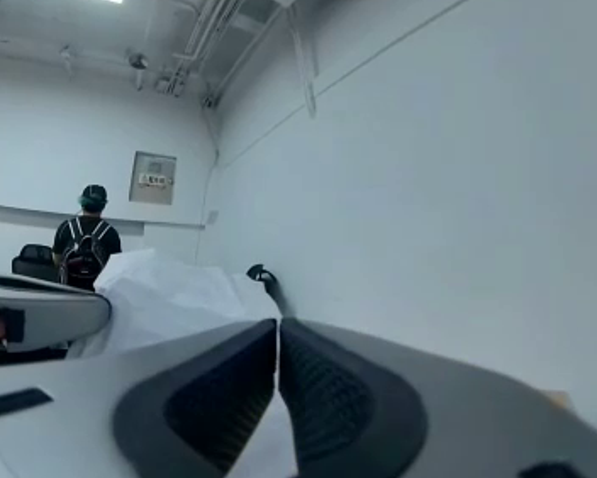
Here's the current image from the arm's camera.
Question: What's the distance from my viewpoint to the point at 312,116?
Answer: 151 centimeters

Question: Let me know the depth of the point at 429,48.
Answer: 87 centimeters

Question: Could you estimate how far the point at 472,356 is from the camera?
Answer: 79 centimeters

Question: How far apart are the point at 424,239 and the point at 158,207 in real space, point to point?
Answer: 267 centimeters

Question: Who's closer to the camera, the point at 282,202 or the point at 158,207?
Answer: the point at 282,202

